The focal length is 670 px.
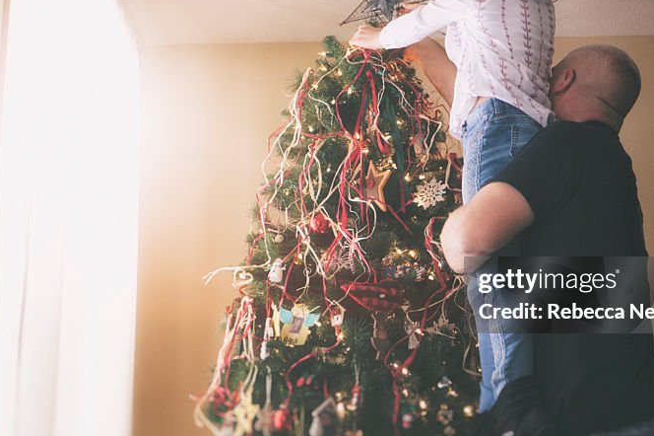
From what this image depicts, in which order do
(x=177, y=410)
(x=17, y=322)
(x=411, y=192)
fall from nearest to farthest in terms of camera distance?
1. (x=17, y=322)
2. (x=411, y=192)
3. (x=177, y=410)

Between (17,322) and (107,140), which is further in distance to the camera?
(107,140)

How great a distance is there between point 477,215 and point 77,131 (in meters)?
0.91

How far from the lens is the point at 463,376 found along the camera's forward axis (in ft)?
4.89

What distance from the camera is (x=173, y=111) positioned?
2118mm

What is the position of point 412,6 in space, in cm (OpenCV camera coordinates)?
(22, -54, 167)

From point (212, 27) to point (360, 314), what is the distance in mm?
1067

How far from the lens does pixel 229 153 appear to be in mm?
2097

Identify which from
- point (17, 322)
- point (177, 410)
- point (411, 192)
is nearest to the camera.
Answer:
point (17, 322)

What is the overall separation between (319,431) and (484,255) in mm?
489

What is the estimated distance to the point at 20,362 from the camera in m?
1.33

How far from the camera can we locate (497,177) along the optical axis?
4.50 feet

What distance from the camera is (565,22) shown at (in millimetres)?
1925

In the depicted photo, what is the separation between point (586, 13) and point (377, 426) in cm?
132

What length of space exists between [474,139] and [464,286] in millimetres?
336

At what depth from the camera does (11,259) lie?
1.35 meters

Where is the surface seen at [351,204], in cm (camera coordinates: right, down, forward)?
(6, -3, 158)

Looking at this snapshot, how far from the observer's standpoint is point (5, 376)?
130cm

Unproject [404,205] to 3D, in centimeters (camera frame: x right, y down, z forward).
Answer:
(18, -3, 158)

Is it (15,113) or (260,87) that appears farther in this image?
(260,87)

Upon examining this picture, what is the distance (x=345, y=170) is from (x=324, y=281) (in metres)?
0.27

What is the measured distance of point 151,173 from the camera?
6.91ft
